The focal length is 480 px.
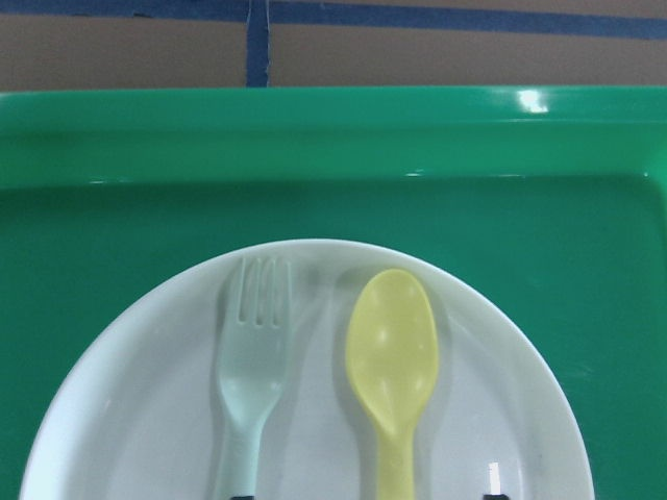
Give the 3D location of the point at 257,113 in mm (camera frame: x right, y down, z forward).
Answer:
(-25, -47, 163)

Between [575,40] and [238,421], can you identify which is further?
[575,40]

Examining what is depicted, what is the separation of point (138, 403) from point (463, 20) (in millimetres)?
200

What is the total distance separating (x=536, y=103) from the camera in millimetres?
168

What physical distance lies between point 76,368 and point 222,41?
5.44 inches

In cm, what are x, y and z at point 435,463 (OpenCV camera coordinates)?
(3.7, 7.6, 17.4)

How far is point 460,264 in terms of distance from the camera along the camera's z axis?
0.19m

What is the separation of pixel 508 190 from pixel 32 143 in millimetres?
175

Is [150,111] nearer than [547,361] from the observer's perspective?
Yes

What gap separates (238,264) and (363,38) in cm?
11.0

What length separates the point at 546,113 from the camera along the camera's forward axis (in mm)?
169

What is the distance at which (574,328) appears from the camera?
0.19m

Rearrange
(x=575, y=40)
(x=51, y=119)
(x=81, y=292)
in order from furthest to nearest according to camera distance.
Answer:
(x=575, y=40), (x=81, y=292), (x=51, y=119)

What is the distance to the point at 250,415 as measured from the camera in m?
0.17

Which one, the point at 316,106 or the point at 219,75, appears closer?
the point at 316,106

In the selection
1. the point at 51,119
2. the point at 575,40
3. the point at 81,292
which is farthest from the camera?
the point at 575,40

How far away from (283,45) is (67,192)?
0.10 m

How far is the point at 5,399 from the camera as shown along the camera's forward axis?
17.5 cm

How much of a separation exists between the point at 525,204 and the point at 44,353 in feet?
0.63

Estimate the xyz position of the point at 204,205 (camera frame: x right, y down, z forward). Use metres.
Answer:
(-0.050, -0.018, 0.186)

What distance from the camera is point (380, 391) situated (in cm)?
17.2

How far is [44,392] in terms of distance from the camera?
0.18m

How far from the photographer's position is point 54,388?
17.6cm
